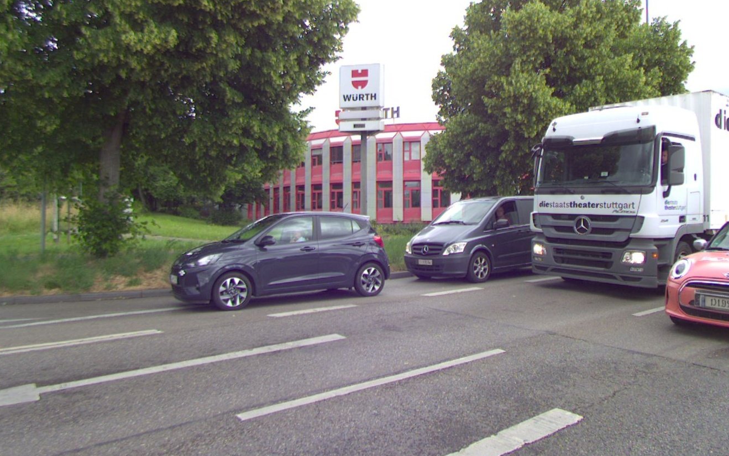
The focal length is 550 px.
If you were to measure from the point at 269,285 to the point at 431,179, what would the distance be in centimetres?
3156

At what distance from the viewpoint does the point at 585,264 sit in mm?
9737

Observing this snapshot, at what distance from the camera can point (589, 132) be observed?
388 inches

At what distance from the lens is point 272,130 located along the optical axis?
12.2 m

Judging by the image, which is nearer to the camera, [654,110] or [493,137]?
[654,110]

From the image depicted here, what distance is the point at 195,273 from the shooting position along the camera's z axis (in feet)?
27.1

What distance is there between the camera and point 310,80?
12201 mm

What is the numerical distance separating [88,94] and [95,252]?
3.28 m

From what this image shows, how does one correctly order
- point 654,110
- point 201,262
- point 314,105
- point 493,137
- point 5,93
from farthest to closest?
1. point 493,137
2. point 314,105
3. point 5,93
4. point 654,110
5. point 201,262

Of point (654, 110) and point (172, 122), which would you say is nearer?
point (654, 110)

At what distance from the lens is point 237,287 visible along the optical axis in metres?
8.54

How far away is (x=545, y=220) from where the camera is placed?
10437mm

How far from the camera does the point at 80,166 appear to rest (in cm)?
1256

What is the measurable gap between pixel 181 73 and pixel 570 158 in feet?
25.9

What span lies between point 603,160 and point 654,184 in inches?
92.0

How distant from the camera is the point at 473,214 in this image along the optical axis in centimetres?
1355

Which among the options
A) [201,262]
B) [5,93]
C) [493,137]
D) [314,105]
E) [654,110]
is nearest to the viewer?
[201,262]

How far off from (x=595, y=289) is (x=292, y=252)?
17.8 ft

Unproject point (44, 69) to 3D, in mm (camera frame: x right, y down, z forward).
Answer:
(-5927, -2828, 10297)

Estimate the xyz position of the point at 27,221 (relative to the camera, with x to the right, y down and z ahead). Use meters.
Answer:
(-16.54, -0.31, 27.72)

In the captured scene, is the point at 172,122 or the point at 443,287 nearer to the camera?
the point at 443,287

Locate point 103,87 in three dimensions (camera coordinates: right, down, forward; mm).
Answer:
(-5401, -2814, 11503)

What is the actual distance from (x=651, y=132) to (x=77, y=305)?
999cm
